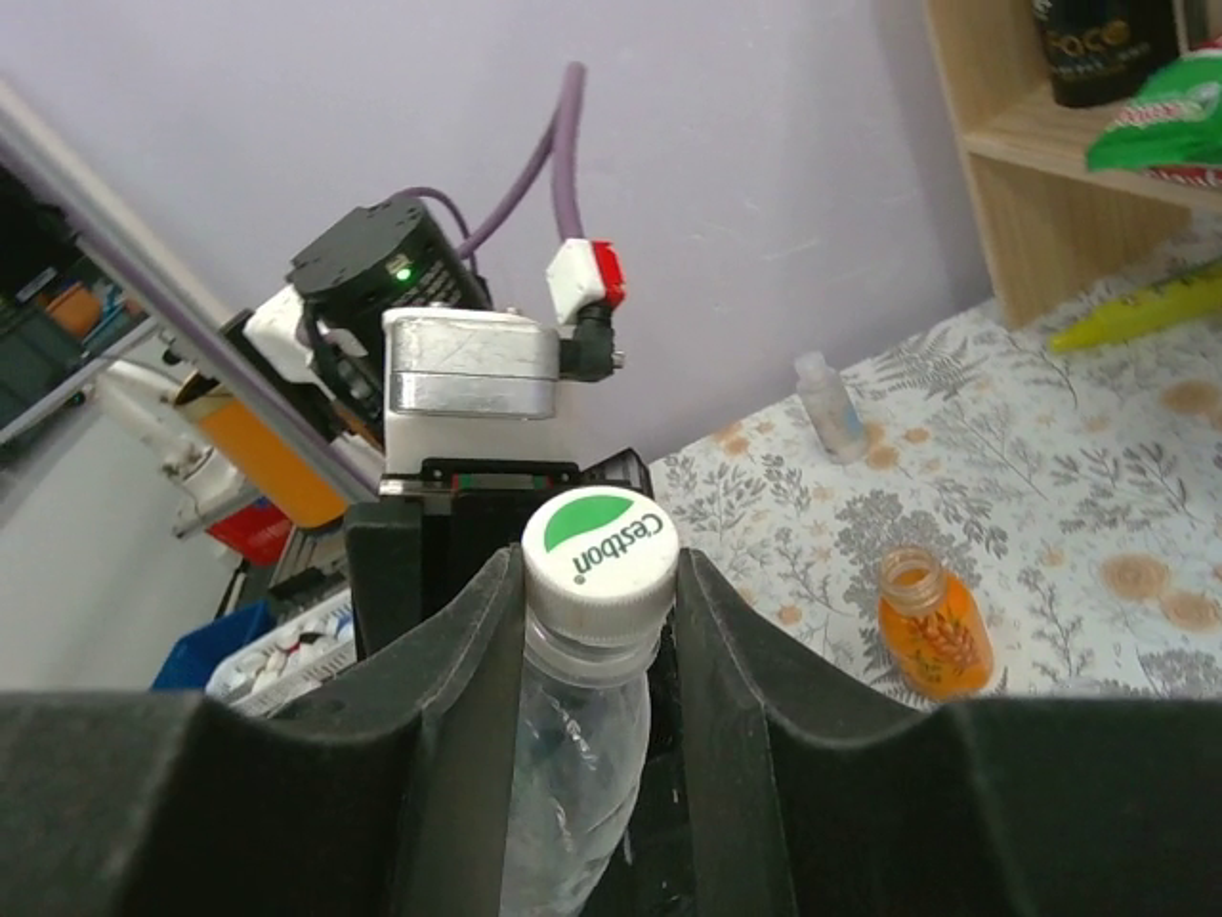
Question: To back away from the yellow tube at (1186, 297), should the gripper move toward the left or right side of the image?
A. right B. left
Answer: B

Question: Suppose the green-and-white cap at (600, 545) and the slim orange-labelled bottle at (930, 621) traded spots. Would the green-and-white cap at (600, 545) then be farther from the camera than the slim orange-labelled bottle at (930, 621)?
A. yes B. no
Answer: A

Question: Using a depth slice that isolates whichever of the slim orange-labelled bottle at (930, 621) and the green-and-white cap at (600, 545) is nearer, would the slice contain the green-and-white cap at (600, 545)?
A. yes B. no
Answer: A

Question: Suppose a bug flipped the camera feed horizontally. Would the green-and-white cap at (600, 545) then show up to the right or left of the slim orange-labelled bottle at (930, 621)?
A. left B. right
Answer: B

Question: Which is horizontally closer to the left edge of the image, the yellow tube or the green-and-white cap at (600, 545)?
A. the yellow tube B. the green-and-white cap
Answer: B

